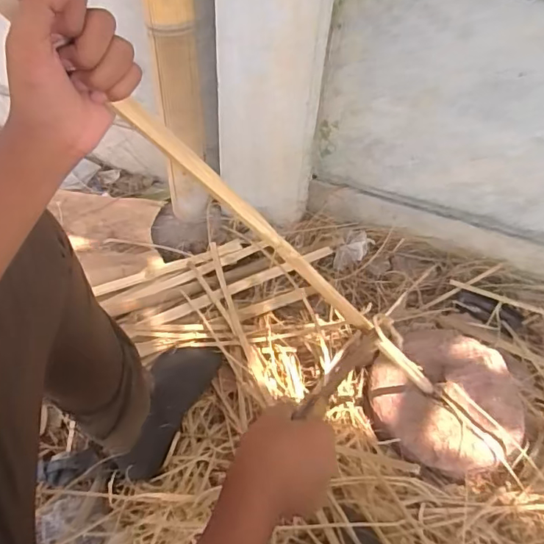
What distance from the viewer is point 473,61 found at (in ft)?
2.512

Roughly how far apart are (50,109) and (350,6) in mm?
612

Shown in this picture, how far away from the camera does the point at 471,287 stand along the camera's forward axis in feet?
3.281

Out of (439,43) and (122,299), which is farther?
(122,299)

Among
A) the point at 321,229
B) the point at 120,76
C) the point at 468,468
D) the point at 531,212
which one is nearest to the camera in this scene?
the point at 120,76

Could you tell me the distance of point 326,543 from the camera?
65.5 cm

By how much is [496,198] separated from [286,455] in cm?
67.6

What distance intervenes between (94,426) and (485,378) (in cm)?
56.5

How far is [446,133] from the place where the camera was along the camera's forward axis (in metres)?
0.873

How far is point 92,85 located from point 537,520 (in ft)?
2.616

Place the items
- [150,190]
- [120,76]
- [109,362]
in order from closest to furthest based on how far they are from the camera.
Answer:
[120,76], [109,362], [150,190]

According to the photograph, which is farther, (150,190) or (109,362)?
(150,190)

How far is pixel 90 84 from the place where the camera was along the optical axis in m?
0.335

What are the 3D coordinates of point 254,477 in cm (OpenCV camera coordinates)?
(-1.6, 16.8, 43.0)

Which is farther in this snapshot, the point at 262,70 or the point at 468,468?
the point at 262,70

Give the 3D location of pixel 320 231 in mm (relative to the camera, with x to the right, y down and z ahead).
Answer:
(97, -88, 1064)

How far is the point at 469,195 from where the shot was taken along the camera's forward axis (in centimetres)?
94.4

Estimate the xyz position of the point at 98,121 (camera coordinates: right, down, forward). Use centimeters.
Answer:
(-12.9, -11.2, 35.8)

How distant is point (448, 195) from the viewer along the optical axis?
962 mm

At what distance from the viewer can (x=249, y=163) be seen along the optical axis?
99.2 cm

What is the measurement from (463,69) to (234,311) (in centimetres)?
54.9

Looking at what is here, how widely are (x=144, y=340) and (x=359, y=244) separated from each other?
0.487 meters

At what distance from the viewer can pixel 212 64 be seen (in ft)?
3.106
